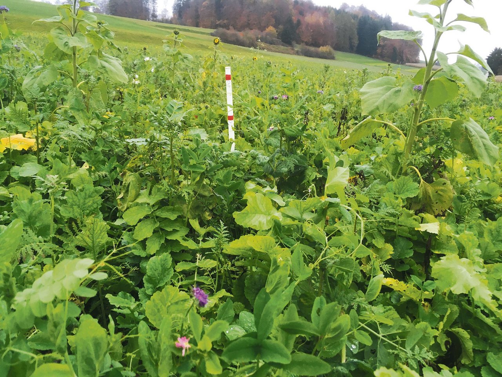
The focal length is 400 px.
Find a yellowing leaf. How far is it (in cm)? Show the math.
Position in the image: (406, 289)
Edges: (382, 280), (431, 298)
Apparent size = √((431 - 382)² + (298 - 280)²) = 52 px
Physical size ≈ 7.6 cm
Depth = focal length × physical size / apparent size = 400 × 7.6 / 52 = 58.5 cm
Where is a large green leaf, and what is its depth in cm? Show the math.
Position in the image: (385, 95)
Edges: (361, 101), (412, 89)
Apparent size = √((412 - 361)² + (101 - 89)²) = 52 px
Physical size ≈ 10.4 cm
Depth = focal length × physical size / apparent size = 400 × 10.4 / 52 = 80.0 cm
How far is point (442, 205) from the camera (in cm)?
77.5
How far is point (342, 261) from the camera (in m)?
0.508
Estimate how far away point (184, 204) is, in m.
0.693
